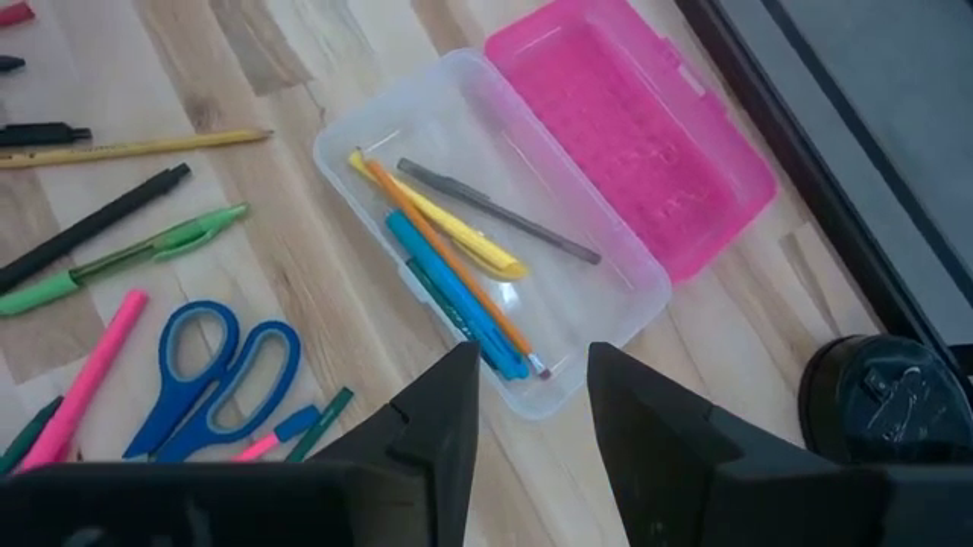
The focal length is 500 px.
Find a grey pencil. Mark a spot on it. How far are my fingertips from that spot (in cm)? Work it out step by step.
Where the fingertips would meet: pixel (535, 361), depth: about 10.9 cm
Grey pencil: pixel (494, 211), depth: about 33.7 cm
Forward = object depth - fingertip depth = 33.7 - 10.9 = 22.8 cm
Right of the fingertips: about -0.6 cm
Down from the fingertips: about -6.3 cm
Distance = sqrt(forward^2 + right^2 + down^2) = sqrt(22.8^2 + (-0.6)^2 + (-6.3)^2) = 23.7 cm
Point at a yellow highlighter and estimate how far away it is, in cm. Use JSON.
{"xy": [475, 243], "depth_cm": 31.8}
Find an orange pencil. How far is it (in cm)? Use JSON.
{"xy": [470, 281], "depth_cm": 31.5}
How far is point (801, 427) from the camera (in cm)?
35.7
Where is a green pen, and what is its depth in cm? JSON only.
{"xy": [131, 254], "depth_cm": 28.1}
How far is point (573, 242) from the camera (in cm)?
34.3
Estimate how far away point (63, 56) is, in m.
0.30
